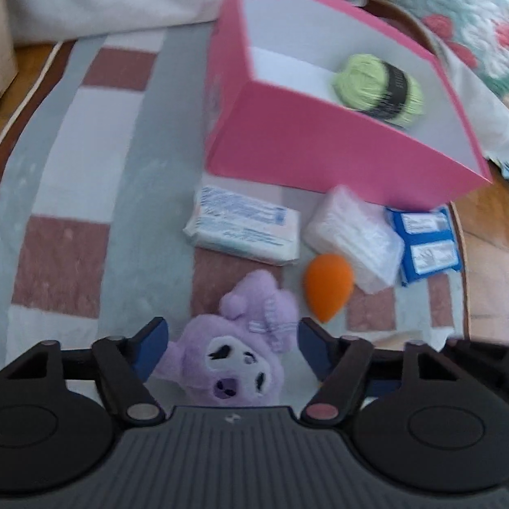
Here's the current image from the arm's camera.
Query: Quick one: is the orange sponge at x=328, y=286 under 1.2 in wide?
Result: No.
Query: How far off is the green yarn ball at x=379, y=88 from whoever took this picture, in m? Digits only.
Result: 0.283
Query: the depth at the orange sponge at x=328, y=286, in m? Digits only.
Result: 0.219
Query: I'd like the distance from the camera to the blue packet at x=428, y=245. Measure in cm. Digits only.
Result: 29.3
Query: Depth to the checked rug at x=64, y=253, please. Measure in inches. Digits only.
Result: 7.6
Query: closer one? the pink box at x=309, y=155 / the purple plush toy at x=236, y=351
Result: purple plush toy
